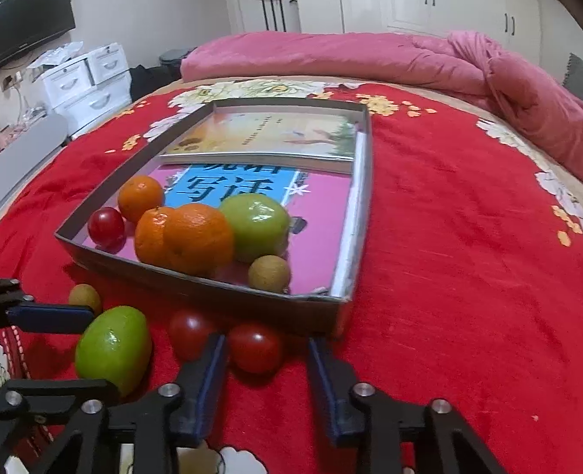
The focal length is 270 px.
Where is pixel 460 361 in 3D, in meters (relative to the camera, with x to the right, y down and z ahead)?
(0.089, 0.060, 0.105)

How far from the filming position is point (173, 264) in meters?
0.119

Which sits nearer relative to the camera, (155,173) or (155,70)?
(155,173)

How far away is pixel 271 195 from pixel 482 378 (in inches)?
7.56

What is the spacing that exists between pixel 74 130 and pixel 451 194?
1.543 metres

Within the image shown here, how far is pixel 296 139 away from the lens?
267 millimetres

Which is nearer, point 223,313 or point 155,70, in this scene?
point 223,313

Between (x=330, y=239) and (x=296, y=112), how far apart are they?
0.778ft

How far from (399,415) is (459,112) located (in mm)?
482

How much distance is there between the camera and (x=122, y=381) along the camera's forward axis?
94 mm

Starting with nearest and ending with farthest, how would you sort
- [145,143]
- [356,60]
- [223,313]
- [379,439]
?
[379,439] → [223,313] → [145,143] → [356,60]

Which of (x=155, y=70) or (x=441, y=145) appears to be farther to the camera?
(x=155, y=70)

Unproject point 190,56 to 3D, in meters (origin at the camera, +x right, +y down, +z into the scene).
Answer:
(-0.316, -0.622, 0.691)

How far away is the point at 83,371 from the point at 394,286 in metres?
0.174

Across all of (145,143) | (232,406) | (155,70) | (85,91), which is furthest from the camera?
(155,70)

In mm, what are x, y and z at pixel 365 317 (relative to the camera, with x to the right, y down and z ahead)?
(39, 41, 129)

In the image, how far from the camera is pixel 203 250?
11.2 centimetres

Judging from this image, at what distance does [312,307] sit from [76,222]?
20.9 centimetres

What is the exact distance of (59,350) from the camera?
0.117 m

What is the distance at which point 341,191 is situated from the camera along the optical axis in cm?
21.2

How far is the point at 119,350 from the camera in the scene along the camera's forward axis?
0.099 meters

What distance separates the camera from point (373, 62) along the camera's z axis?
546 millimetres

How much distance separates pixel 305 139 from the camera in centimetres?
26.6
